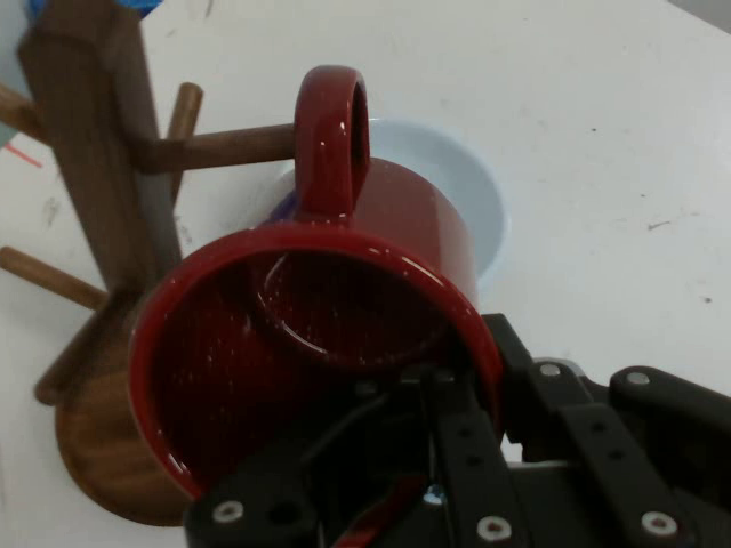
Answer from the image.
From where this photo was taken, how far away is the handle @ (x=331, y=139), in inches? Approx. 6.1 in
Range to pixel (x=53, y=457), in inches? Approx. 17.1 in
Does pixel (x=578, y=243) or pixel (x=634, y=397) sit farther from the camera? Pixel (x=578, y=243)
